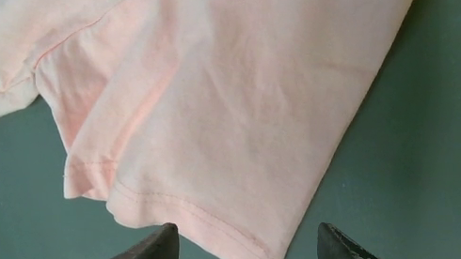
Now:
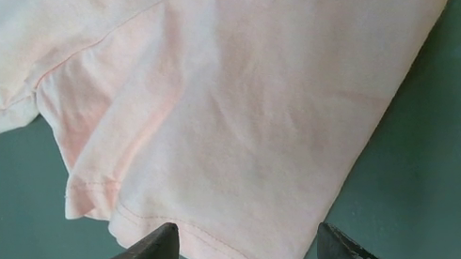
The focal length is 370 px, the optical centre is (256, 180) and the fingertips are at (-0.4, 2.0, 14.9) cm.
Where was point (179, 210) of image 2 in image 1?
[174, 187]
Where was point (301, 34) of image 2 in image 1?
[291, 6]
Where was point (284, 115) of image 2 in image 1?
[275, 88]
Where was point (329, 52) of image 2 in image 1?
[318, 23]
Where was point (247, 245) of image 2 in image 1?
[241, 220]
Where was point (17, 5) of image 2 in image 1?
out of view
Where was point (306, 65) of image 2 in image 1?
[296, 38]
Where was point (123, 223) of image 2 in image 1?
[121, 200]
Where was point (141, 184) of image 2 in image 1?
[138, 160]
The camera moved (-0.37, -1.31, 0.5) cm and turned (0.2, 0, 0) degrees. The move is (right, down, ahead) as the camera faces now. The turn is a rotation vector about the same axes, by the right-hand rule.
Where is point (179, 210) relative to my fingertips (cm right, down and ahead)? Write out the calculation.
Match in image 1: (174, 187)
Lens distortion: small
Corrected for the turn = (174, 187) rotated by (-0.2, 0, 0) degrees = (174, 188)
Parallax in y = 188 - 210 = -22 px
Pixels from centre = 188 - 180 = 8 px
Depth = (focal length · move down - pixels from centre · move ahead) / parallax = (370 · (-1.31) - 8 · 0.5) / (-22) = (-484.7 - 4) / (-22) = -488.7 / (-22) = 22.2 cm
Right of the camera = (x - centre x) · depth / focal length = (179 - 256) · 22.2 / 370 = -4.6 cm
Down from the camera = (y - centre y) · depth / focal length = (210 - 180) · 22.2 / 370 = 1.8 cm
From the fingertips = (right, down, depth) - fingertips = (-4.6, 1.8, 22.2) - (-0.4, 2.0, 14.9) = (-4.2, -0.2, 7.3) cm
Between the fingers? no
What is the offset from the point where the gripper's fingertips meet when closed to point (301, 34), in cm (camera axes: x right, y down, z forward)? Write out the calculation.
Match in image 1: (291, 6)
Lens distortion: small
Corrected for the turn = (291, 6) rotated by (-0.2, 0, 0) degrees = (291, 8)
Parallax in y = 8 - 34 = -26 px
Pixels from centre = 8 - 180 = -172 px
Depth = (focal length · move down - pixels from centre · move ahead) / parallax = (370 · (-1.31) - (-172) · 0.5) / (-26) = (-484.7 - (-86)) / (-26) = -398.7 / (-26) = 15.3 cm
Right of the camera = (x - centre x) · depth / focal length = (301 - 256) · 15.3 / 370 = 1.9 cm
Down from the camera = (y - centre y) · depth / focal length = (34 - 180) · 15.3 / 370 = -6.0 cm
From the fingertips = (right, down, depth) - fingertips = (1.9, -6.0, 15.3) - (-0.4, 2.0, 14.9) = (2.3, -8.0, 0.4) cm
Between the fingers? no
